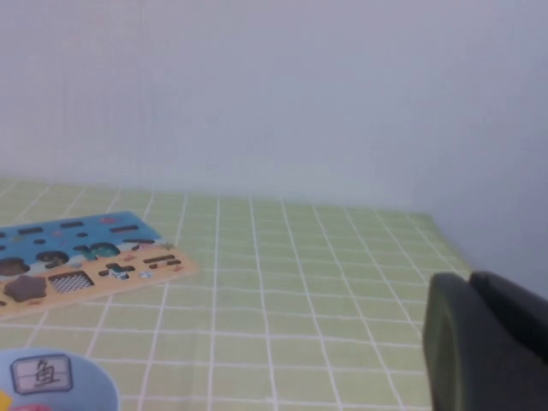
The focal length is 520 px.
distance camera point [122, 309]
18.6 inches
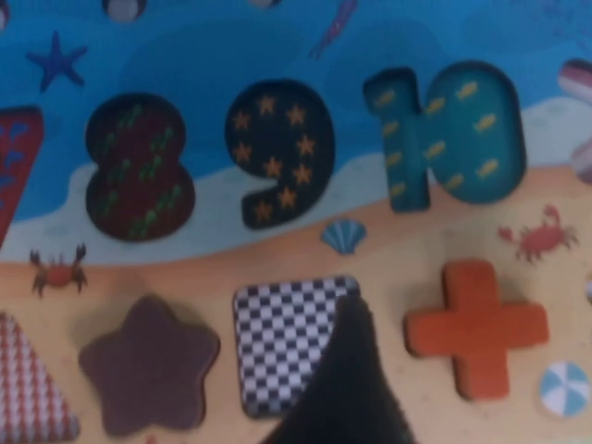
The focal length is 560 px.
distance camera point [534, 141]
6.1 inches
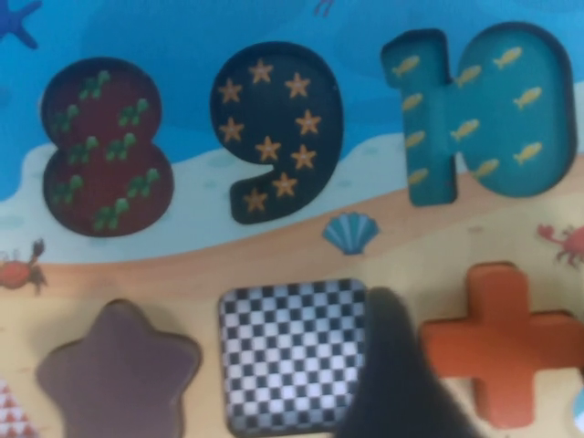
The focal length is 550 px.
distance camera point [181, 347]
4.8 inches
